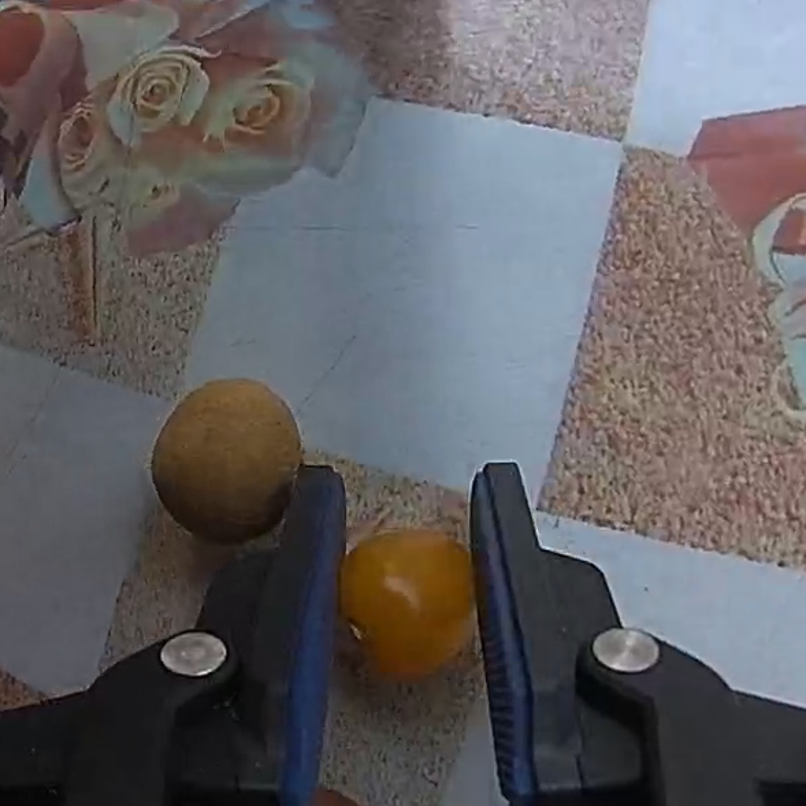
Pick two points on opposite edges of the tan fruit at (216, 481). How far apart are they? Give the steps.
True size ≈ 2.7 cm
Edges: (198, 536), (252, 381)
Apparent size = √((252 - 198)² + (536 - 381)²) = 164 px
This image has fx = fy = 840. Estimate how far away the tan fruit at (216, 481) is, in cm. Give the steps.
Distance from the camera = focal length × true size / apparent size = 840 × 2.7 / 164 = 13.8 cm
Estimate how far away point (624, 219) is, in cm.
13.8
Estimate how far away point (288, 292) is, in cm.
14.8
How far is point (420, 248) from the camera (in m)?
0.14
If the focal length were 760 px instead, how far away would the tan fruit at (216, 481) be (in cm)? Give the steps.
Distance from the camera = focal length × true size / apparent size = 760 × 2.7 / 164 = 12.5 cm
